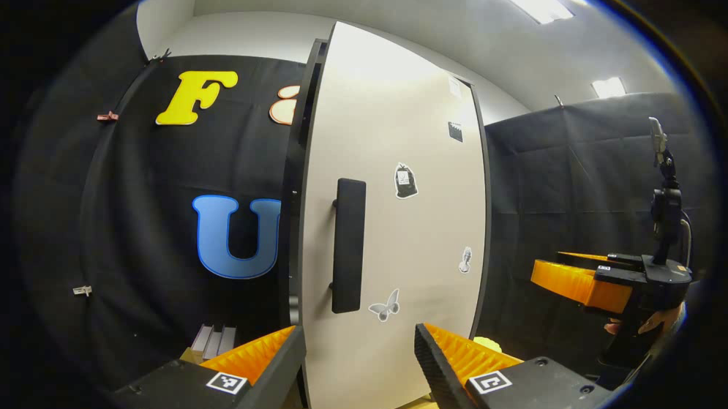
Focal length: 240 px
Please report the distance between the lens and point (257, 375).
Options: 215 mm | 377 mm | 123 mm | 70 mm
70 mm
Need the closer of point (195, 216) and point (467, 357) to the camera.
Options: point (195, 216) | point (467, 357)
point (467, 357)
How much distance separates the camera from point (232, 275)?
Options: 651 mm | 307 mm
651 mm
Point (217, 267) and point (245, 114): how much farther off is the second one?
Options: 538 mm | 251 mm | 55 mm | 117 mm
117 mm
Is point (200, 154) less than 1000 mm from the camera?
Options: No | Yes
Yes
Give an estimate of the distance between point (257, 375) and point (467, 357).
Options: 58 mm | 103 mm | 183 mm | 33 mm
103 mm
